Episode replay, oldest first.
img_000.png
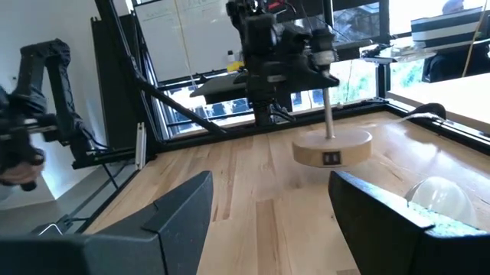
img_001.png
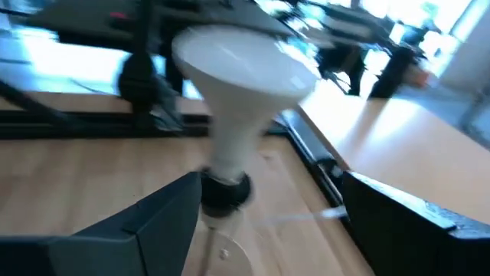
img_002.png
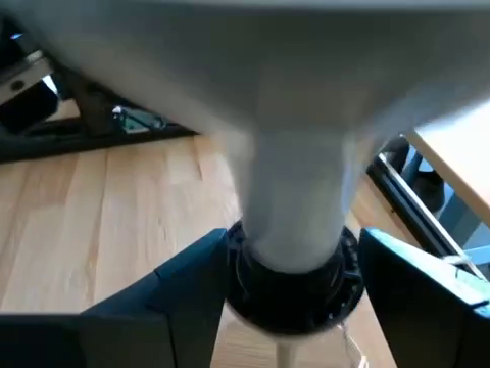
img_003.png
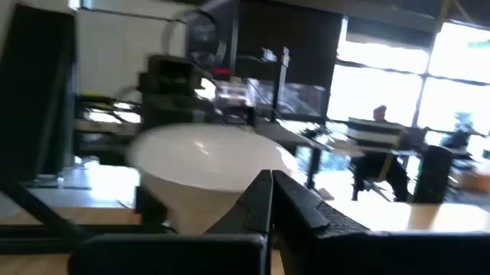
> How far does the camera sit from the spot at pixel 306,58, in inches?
roughly 126.2 inches
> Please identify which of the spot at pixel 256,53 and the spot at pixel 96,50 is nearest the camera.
the spot at pixel 256,53
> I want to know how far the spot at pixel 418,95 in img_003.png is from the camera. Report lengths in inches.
roughly 136.4 inches
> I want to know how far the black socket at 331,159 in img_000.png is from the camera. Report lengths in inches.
roughly 16.0 inches
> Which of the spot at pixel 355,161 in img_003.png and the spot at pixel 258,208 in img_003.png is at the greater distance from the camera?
the spot at pixel 355,161 in img_003.png
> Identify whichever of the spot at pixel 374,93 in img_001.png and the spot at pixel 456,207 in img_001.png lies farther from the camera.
the spot at pixel 374,93 in img_001.png
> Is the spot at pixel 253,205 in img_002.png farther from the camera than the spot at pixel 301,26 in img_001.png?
no
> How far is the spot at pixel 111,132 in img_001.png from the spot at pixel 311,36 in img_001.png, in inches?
roughly 70.6 inches
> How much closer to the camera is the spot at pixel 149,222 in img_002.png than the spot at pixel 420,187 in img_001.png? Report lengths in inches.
9.6 inches
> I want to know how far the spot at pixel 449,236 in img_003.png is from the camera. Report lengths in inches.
roughly 1.4 inches
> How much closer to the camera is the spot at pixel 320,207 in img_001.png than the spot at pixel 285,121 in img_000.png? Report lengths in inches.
10.6 inches
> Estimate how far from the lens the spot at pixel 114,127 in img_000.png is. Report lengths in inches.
roughly 114.0 inches
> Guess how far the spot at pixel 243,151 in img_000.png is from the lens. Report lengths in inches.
roughly 25.8 inches
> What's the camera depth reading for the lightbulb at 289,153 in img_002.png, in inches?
roughly 2.7 inches
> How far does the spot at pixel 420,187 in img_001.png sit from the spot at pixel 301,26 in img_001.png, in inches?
roughly 67.5 inches
